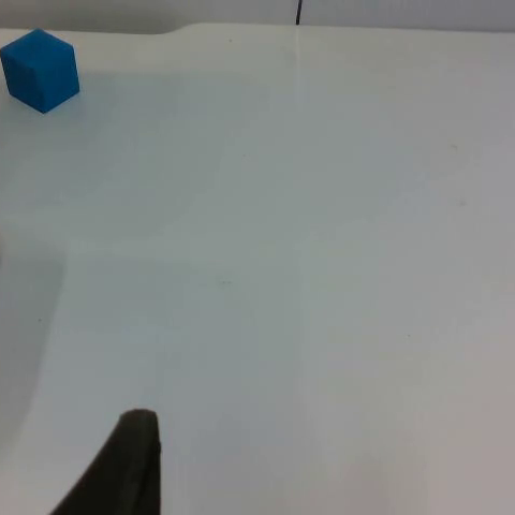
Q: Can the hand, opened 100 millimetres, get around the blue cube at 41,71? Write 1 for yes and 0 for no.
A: 1
